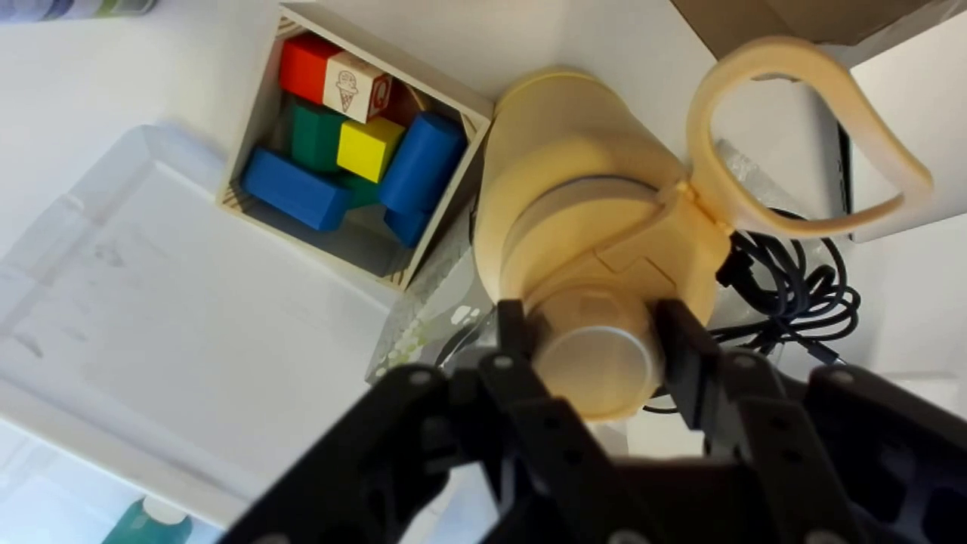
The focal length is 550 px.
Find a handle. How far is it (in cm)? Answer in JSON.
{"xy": [770, 55], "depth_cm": 12.7}
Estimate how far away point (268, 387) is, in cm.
40.9
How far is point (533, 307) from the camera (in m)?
0.17
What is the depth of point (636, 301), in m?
0.17
